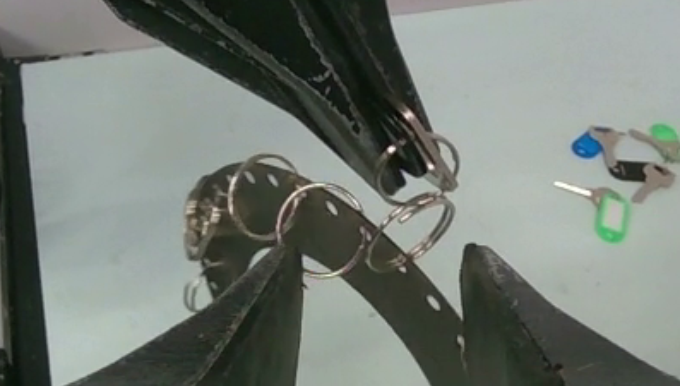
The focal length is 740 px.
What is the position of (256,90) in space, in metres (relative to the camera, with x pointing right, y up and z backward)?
(-0.019, 0.023, -0.166)

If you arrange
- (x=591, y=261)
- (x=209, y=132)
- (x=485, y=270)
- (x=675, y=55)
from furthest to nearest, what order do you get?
(x=675, y=55) → (x=209, y=132) → (x=591, y=261) → (x=485, y=270)

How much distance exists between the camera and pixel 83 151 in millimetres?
577

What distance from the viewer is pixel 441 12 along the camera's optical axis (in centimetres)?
75.5

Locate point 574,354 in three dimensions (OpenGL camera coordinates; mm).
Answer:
(28, -19, -88)

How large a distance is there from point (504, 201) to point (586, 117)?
0.474 ft

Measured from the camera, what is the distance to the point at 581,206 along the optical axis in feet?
1.85

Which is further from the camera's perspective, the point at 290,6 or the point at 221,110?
the point at 221,110

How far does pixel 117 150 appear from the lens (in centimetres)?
57.9

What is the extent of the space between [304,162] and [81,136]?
0.577ft

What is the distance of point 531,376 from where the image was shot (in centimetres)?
8.3

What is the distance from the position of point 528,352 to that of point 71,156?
1.757ft

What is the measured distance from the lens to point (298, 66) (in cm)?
13.0

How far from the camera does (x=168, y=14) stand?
0.16m

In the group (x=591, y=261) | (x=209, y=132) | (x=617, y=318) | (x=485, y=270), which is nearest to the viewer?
(x=485, y=270)

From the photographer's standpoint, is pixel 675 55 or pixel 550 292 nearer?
pixel 550 292

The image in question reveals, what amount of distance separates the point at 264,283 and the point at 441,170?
1.96 inches

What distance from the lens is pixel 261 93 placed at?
0.543 feet

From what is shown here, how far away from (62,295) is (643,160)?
459 millimetres

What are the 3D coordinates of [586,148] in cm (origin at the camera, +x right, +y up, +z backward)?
(20.8, 3.8, -60.9)

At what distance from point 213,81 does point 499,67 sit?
266 mm

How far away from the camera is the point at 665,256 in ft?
1.74

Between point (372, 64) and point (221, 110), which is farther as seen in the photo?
point (221, 110)
